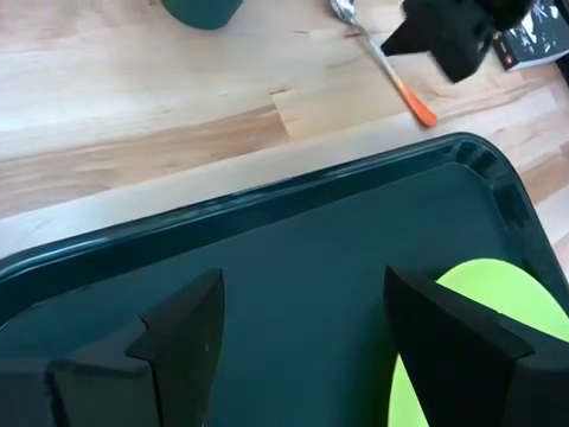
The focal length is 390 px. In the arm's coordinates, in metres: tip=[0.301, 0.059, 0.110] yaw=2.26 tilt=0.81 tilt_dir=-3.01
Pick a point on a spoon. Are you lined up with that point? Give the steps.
Spoon: pixel (390, 69)
Spot straight below the gripper: (184, 311)
Error right in the picture ≈ 0.172 m
Error up in the picture ≈ 0.218 m
Picture right, in the arm's axes = (cos(yaw), sin(yaw)) = (cos(2.26), sin(2.26)) = (-0.636, 0.772)
Picture up, in the arm's axes = (-sin(yaw), cos(yaw)) = (-0.772, -0.636)
Move = error right × picture right + error up × picture up = 0.172 × (-0.636, 0.772) + 0.218 × (-0.772, -0.636) = (-0.278, -0.006) m
Target = tip + move = (0.301, 0.059) + (-0.278, -0.006) = (0.023, 0.053) m
Length of the move = √((-0.278)² + (-0.006)²) = 0.278 m
Lined up (within 0.02 m)? 0.278 ≥ 0.02, so no
